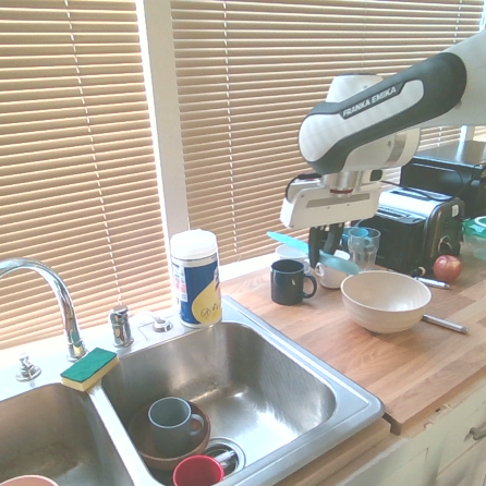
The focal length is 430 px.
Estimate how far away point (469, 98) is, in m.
0.437
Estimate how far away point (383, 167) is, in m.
0.643
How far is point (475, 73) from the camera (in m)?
0.427
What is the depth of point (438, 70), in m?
0.442
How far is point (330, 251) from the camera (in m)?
0.838
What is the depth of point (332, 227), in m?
0.816
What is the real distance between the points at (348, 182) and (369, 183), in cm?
6.0
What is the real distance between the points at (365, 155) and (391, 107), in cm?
11.6
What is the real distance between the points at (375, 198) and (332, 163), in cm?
25.1
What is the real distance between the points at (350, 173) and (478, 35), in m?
0.303
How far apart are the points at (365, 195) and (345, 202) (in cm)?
4.5
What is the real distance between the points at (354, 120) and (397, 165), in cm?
14.7
